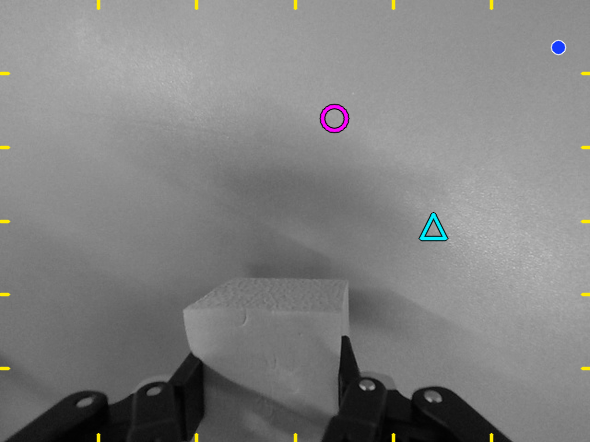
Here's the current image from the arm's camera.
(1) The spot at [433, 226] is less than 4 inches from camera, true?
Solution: no
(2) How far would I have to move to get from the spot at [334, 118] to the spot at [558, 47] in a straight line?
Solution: roughly 4.7 inches
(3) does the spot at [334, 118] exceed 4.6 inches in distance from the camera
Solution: yes
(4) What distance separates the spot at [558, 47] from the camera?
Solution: roughly 7.2 inches
